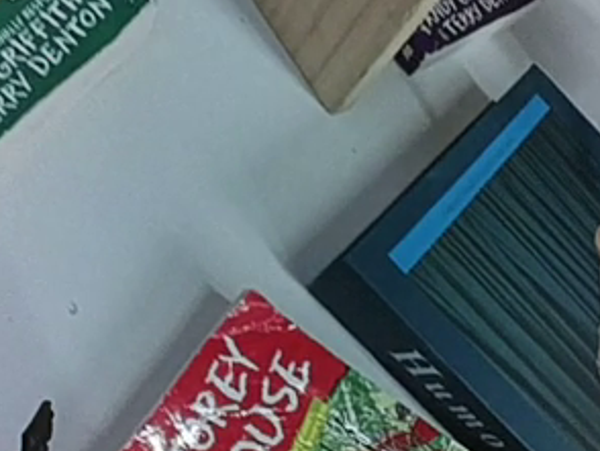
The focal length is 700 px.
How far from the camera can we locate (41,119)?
280mm

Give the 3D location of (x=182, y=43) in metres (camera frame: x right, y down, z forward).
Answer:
(-0.060, -0.090, 0.337)

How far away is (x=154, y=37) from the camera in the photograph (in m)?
0.331

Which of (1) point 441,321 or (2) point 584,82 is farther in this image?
(2) point 584,82

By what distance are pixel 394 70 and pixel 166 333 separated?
0.197m

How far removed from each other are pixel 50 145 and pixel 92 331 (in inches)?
3.29

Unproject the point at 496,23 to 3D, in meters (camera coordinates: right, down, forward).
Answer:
(0.121, -0.123, 0.403)

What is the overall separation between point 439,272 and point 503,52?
0.634ft

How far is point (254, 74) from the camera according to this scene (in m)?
0.344

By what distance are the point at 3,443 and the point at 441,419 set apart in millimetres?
186

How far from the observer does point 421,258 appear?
293 millimetres

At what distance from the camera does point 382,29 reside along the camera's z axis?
29.7 cm

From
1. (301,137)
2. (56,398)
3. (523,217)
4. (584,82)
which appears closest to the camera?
(56,398)

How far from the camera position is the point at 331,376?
275 mm

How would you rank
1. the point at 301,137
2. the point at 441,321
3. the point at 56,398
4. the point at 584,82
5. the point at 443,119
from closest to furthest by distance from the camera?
the point at 56,398 < the point at 441,321 < the point at 301,137 < the point at 443,119 < the point at 584,82

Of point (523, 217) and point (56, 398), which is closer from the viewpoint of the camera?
point (56, 398)

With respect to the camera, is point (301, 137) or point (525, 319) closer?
point (525, 319)

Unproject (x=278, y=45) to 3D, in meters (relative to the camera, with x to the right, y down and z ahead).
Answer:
(-0.012, -0.094, 0.357)

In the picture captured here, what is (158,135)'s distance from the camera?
12.31 inches

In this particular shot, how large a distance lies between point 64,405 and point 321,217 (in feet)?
0.477

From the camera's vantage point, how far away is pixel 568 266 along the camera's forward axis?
318 millimetres

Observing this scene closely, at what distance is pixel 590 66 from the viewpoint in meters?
0.449

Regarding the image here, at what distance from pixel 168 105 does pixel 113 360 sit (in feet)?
0.401
